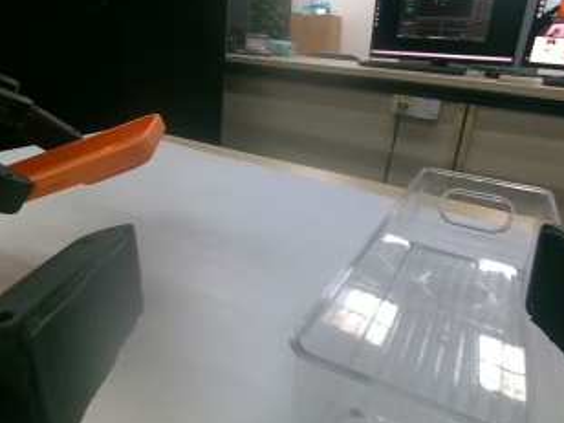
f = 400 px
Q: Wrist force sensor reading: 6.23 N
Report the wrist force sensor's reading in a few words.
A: 6.23 N
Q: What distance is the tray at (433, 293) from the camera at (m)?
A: About 0.29 metres from the camera.
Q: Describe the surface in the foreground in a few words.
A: A smooth white tabletop
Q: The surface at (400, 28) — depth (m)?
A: Maybe 1.73 metres.
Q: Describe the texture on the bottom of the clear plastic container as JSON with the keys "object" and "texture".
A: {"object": "clear plastic container", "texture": "parallel ridges"}
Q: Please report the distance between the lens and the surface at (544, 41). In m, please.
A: Depth: 1.45 metres.
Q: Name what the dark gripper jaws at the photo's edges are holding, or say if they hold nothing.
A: Nothing
